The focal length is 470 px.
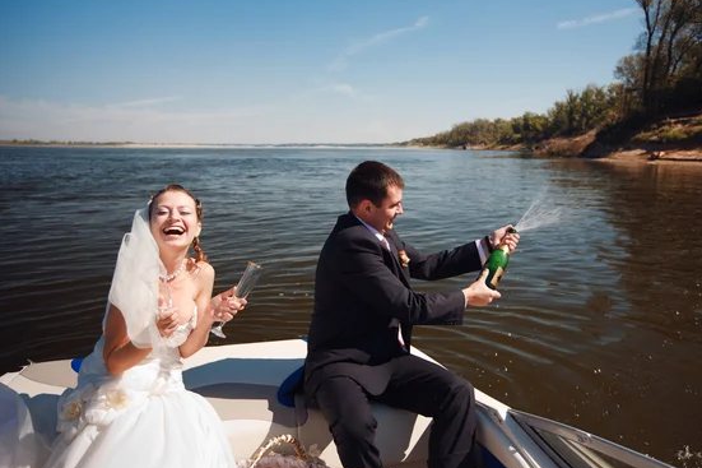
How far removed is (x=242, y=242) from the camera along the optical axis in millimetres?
11228

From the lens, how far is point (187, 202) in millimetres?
2574

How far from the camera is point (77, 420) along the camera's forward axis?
7.02 ft

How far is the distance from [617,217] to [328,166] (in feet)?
118

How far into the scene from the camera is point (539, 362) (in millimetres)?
5296

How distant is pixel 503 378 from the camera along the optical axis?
199 inches

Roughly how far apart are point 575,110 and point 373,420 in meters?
75.7

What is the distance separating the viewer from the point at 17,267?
9.09m

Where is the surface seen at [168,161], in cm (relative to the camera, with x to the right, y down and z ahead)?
(-2241, -893, 5833)

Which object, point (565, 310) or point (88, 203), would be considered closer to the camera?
point (565, 310)

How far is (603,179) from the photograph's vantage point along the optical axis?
955 inches

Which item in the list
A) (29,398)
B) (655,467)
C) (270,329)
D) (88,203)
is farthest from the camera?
(88,203)

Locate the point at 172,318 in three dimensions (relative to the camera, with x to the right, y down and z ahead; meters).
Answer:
(-0.82, 0.39, 2.16)

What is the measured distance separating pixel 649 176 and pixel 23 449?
28.2m

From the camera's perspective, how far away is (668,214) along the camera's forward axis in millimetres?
13784

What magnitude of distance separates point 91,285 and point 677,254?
11114mm

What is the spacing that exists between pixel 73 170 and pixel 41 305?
34739mm

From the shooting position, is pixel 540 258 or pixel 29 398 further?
pixel 540 258

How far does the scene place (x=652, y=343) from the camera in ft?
18.5

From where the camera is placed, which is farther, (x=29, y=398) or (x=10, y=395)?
(x=29, y=398)

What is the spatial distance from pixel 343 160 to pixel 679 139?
42.0 metres

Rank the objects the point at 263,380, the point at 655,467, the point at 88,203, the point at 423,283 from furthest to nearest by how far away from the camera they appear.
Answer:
the point at 88,203 → the point at 423,283 → the point at 263,380 → the point at 655,467

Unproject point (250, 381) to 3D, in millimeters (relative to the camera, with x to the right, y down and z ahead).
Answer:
(-678, 996, 3175)
